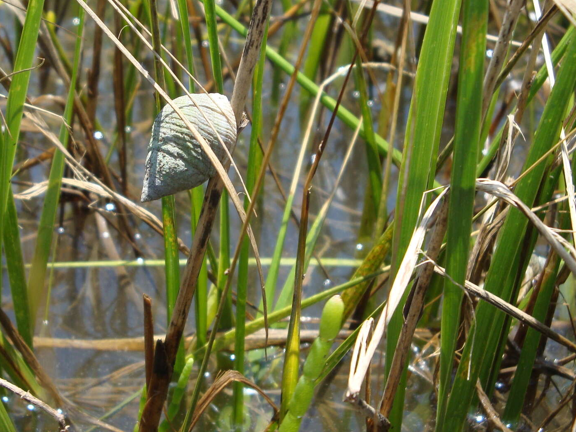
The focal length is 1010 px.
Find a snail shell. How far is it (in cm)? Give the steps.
Position in the image: (184, 147)
Endpoints: (144, 201), (224, 96)
Span in pixels = √((224 − 144)² + (201 − 96)²) = 132 px
Physical span ≈ 2.2 cm
Depth = focal length × physical span / span in pixels = 1010 × 2.2 / 132 = 16.8 cm
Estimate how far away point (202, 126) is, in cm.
16.7
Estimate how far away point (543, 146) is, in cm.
19.3
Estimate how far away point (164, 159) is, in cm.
16.8
